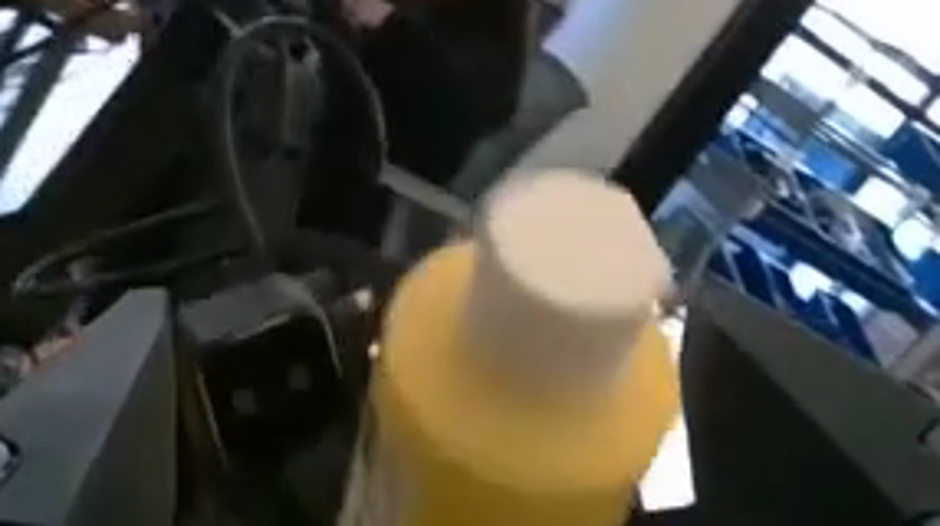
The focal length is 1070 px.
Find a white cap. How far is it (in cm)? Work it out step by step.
Position in the image: (573, 274)
Opposite edges: (551, 376), (589, 176)
Apparent size = √((589 - 551)² + (376 - 176)²) = 204 px
Real size ≈ 2.9 cm
Depth = focal length × real size / apparent size = 1070 × 2.9 / 204 = 15.2 cm
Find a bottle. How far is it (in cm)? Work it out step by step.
Position in the image: (524, 399)
Opposite edges: (368, 399), (618, 524)
Apparent size = √((618 - 368)² + (524 - 399)²) = 280 px
Real size ≈ 4.3 cm
Depth = focal length × real size / apparent size = 1070 × 4.3 / 280 = 16.4 cm
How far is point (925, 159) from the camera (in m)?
4.807
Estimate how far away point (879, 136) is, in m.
4.827
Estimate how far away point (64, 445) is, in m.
0.073
